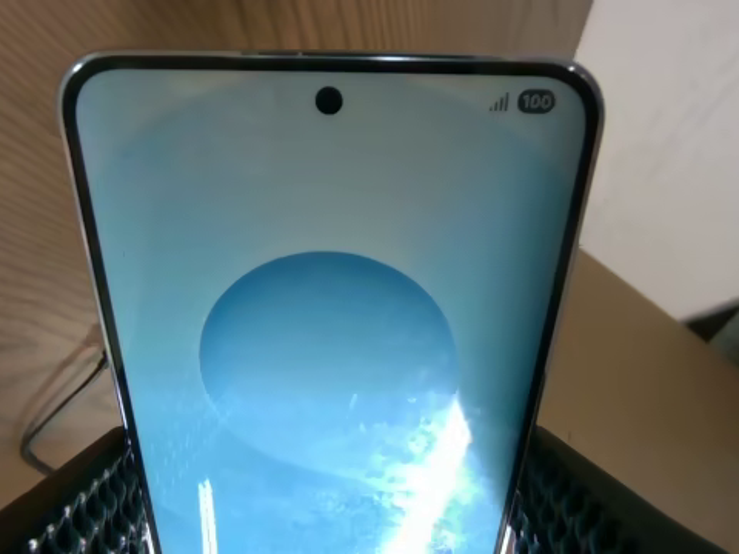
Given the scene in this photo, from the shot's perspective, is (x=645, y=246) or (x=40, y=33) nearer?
(x=40, y=33)

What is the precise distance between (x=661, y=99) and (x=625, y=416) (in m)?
0.59

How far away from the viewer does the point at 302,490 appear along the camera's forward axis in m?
0.09

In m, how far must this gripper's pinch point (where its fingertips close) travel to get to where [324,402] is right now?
0.02

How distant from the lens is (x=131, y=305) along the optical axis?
7.5 centimetres

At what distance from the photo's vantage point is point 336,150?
69mm

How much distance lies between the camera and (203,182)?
0.07 m

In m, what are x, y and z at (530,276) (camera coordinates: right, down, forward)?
(0.024, 0.000, 0.076)

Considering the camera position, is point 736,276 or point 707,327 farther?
point 707,327

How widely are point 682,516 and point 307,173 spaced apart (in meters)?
1.06

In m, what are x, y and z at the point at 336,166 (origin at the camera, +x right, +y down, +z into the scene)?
(-0.005, -0.015, 0.070)

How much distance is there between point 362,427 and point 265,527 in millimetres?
32

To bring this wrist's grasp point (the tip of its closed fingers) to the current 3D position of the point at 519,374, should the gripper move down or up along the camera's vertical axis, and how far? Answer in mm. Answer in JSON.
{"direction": "up", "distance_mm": 18}

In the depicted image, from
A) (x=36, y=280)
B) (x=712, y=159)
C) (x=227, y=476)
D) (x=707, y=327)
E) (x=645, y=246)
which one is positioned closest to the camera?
(x=227, y=476)

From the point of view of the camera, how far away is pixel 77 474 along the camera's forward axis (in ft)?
0.23

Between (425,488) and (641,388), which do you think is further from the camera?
(641,388)

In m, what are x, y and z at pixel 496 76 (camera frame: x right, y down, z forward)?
(0.017, -0.027, 0.067)

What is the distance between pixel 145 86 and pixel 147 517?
0.262 ft

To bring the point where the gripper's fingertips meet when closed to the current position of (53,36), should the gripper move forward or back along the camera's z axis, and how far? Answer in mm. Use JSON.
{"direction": "forward", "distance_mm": 69}

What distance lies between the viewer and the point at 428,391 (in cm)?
8.4

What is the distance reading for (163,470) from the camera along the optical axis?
0.293ft

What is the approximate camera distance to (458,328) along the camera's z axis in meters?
0.08

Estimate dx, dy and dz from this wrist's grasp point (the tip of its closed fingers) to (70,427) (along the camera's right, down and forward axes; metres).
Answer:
(-0.215, 0.078, 0.260)

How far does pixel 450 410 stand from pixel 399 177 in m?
0.04

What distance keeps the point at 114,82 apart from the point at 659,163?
752 millimetres

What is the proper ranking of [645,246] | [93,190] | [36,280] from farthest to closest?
1. [645,246]
2. [36,280]
3. [93,190]

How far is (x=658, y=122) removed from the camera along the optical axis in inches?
24.58
